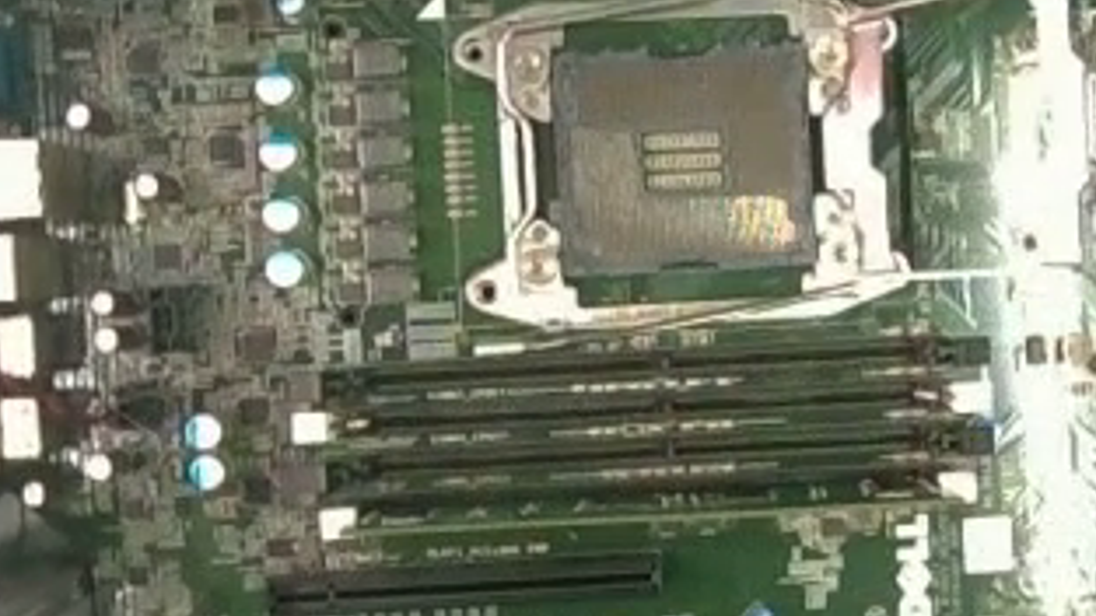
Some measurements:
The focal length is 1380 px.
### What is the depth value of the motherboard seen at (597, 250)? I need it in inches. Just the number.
12.6

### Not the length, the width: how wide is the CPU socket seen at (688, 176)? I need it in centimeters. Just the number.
8.5

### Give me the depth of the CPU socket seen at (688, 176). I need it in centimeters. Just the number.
32.0

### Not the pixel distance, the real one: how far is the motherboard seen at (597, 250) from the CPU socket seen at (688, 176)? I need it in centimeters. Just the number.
2.7

